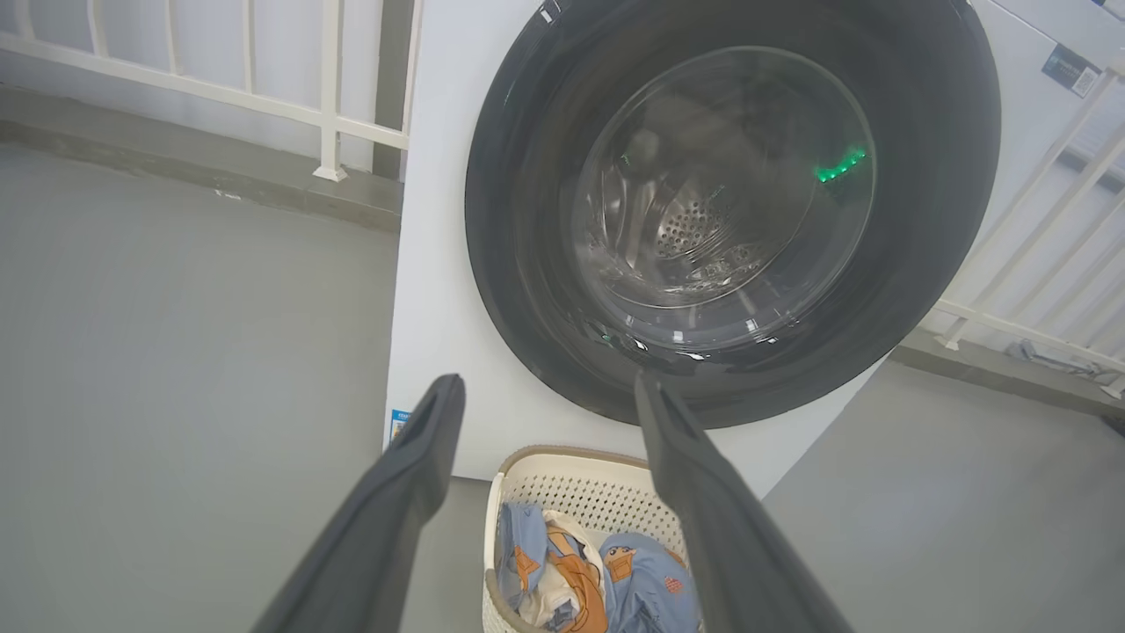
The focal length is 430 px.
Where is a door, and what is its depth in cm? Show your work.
Pixel: (528, 289)
Endpoints: (465, 214), (983, 214)
Size in the image = 983 - 465 = 518 px
Real size ~ 46.9 cm
Depth = focal length * real size / size in the image = 430 * 46.9 / 518 = 38.9 cm
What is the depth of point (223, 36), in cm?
97.2
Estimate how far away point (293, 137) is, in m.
1.167
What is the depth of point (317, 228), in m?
1.124
